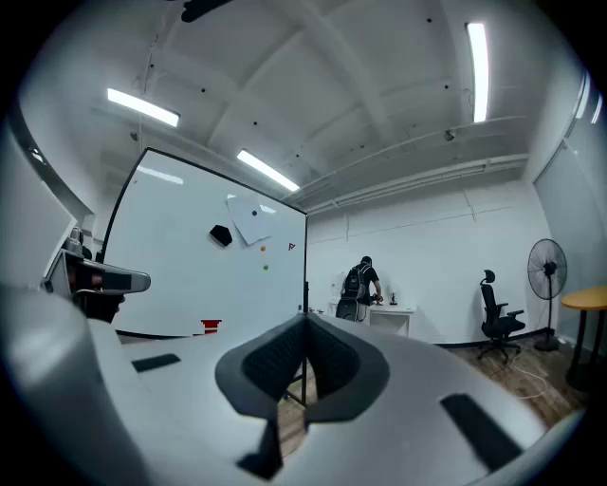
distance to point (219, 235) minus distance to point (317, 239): -3.13 m
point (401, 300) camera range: 2.14 m
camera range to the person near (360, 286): 1.98 m
